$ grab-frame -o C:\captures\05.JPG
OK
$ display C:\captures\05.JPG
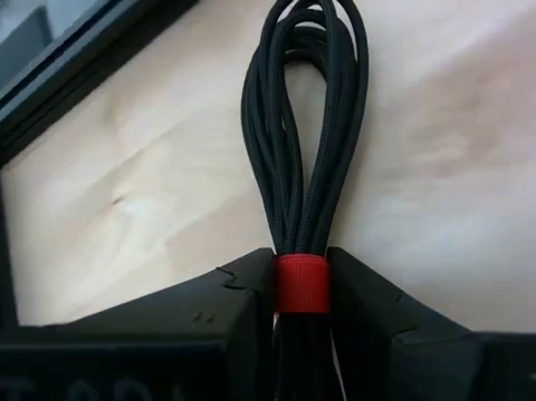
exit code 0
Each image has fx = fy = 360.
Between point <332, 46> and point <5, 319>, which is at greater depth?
Point <5, 319>.
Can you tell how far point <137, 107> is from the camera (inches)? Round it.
6 inches.
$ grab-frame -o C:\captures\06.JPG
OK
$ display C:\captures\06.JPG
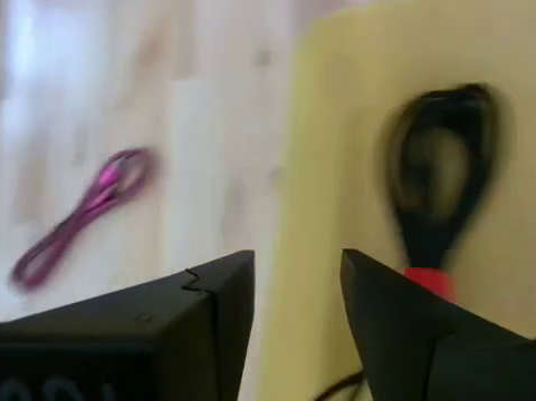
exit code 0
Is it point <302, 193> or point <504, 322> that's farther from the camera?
Point <302, 193>.
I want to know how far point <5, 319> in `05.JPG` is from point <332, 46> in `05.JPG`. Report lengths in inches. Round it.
7 inches.
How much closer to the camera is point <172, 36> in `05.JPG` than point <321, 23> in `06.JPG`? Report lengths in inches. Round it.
2 inches.
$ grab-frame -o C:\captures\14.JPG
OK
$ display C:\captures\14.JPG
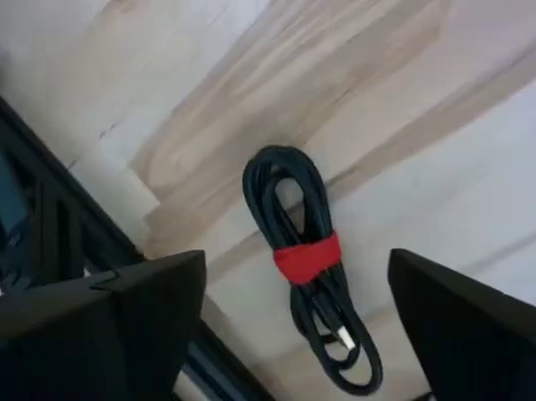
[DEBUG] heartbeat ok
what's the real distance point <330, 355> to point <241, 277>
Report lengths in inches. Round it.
3 inches.
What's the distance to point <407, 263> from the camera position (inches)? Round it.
4 inches.
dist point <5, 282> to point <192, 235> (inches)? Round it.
4 inches.
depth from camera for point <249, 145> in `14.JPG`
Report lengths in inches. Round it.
7 inches.
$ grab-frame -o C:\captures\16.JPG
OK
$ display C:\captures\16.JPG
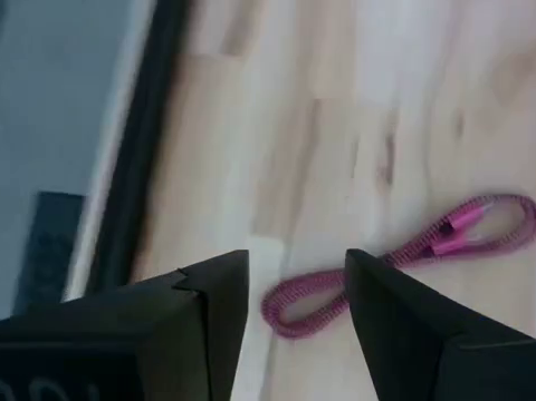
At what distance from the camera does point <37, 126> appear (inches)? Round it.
48 inches.
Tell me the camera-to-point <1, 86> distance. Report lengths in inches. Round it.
50 inches.
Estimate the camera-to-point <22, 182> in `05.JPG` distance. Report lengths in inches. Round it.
7 inches.
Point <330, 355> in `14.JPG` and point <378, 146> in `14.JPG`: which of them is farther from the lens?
Point <330, 355> in `14.JPG`.
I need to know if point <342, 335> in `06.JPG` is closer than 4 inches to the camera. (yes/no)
No.
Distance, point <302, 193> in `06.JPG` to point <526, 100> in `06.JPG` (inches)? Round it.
4 inches.
